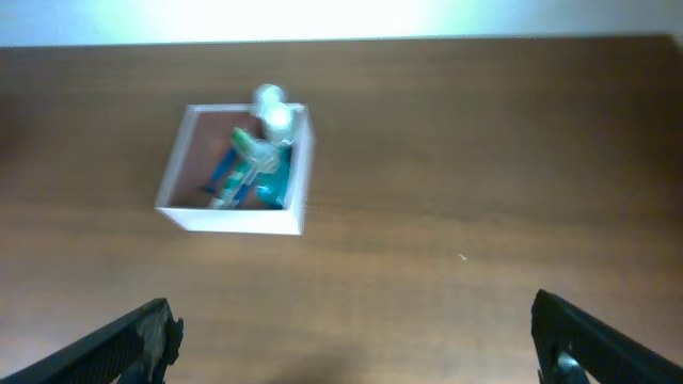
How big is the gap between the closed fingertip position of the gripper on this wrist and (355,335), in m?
0.42

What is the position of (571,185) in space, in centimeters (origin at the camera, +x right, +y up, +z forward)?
(37.7, 0.9, 55.5)

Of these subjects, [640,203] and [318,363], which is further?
[640,203]

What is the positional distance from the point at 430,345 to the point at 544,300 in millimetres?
426

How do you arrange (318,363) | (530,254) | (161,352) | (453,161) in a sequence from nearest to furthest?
(161,352), (318,363), (530,254), (453,161)

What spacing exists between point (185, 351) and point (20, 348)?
9.98 inches

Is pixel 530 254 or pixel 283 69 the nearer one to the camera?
pixel 530 254

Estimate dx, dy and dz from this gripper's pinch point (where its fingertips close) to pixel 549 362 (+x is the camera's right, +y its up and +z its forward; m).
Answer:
(0.053, -0.008, -0.009)

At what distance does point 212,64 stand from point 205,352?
0.58m

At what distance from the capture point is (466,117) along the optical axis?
24.91 inches

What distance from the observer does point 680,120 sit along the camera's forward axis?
0.59 metres

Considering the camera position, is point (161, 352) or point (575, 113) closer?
point (161, 352)

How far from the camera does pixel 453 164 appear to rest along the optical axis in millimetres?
590

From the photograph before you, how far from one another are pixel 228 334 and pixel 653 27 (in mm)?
965

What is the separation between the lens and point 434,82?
67.7 centimetres

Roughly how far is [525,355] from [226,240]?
462 millimetres

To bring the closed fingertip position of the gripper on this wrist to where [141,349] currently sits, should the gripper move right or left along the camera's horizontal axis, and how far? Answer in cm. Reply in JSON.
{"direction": "left", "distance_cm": 4.5}

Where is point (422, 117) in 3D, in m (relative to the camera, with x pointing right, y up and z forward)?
(0.155, 0.135, 0.640)

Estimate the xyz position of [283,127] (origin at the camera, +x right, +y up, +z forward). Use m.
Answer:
(-0.081, 0.093, 0.510)

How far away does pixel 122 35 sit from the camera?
31.45 inches

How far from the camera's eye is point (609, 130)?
596 mm

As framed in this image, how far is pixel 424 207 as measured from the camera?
55.8 centimetres

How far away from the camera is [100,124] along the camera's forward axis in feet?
2.30

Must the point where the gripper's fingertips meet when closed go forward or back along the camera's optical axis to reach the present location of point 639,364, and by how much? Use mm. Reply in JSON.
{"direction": "back", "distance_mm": 34}

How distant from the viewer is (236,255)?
0.55 metres

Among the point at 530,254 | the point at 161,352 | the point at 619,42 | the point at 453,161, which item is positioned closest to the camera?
the point at 161,352

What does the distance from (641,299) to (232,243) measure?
0.60 meters
